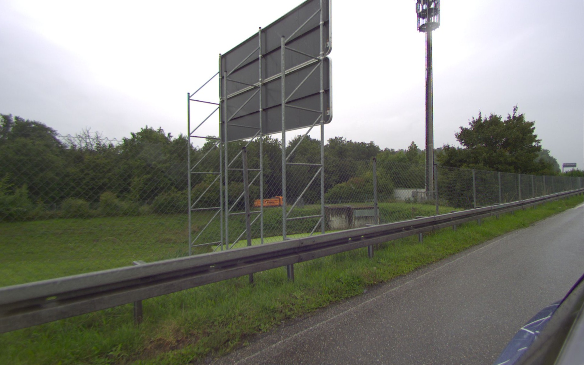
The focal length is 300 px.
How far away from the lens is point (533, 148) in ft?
74.0

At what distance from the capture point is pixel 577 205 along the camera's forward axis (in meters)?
16.3

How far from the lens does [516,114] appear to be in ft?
79.0

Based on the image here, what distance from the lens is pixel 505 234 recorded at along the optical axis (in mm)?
8194

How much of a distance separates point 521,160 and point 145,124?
183 ft

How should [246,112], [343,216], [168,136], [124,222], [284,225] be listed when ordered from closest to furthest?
[246,112] → [124,222] → [284,225] → [343,216] → [168,136]

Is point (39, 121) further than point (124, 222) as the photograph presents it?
Yes

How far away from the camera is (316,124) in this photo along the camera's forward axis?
20.1ft

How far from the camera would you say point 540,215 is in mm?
12018

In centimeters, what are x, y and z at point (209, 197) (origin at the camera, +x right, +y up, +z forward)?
(-1133, -257, 4353)

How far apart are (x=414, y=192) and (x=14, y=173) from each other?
2607 inches

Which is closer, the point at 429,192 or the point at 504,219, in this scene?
the point at 504,219

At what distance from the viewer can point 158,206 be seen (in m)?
39.3

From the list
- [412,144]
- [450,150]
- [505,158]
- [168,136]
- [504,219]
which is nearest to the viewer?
[504,219]

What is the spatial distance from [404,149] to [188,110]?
3050 inches

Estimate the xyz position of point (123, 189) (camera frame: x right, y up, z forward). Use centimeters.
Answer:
(-3181, -193, 5837)

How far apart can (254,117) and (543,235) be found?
824 cm

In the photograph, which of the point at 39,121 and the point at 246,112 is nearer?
the point at 246,112

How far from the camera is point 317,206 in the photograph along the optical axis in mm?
51600

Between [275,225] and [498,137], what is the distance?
2938 cm

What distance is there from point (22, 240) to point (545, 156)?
4549 centimetres

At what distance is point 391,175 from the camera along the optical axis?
220 feet

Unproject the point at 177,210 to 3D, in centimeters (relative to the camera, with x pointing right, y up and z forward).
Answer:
(-1514, -420, 4127)
